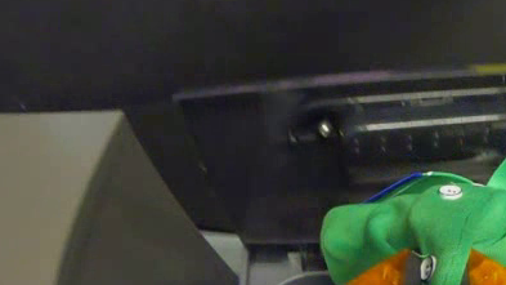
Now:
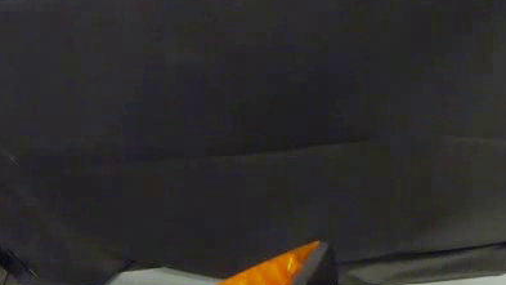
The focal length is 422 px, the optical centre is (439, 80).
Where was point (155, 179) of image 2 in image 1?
[169, 115]
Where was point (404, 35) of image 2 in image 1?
out of view
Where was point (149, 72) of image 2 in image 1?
[183, 13]
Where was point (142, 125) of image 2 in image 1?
[167, 62]
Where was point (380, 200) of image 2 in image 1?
hidden
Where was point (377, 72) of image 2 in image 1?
[375, 15]
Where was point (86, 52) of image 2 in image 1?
out of view
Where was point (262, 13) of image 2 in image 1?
out of view
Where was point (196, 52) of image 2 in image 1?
out of view
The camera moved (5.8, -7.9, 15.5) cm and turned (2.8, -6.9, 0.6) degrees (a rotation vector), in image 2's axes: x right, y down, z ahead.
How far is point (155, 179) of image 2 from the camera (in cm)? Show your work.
Same point in image 1: (169, 115)
Lens distortion: too large to triangulate
Depth by eye ≈ 58.7 cm
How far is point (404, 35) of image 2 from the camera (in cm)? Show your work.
Same point in image 1: out of view, so can't triangulate
Depth by eye ≈ 53.9 cm
